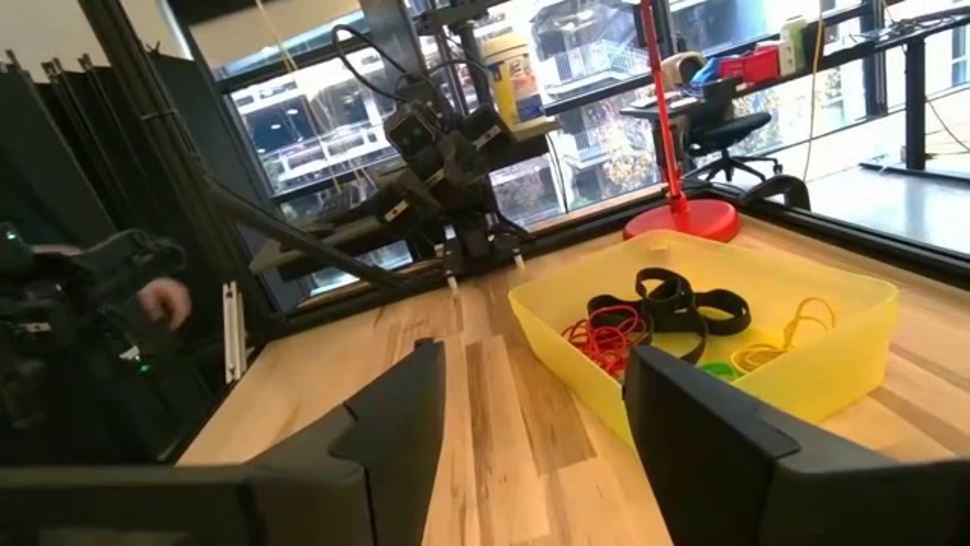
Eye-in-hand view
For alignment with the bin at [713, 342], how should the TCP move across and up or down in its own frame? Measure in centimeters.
right by 17.2 cm and down by 14.2 cm
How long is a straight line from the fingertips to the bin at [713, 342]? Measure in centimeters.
35.2 cm
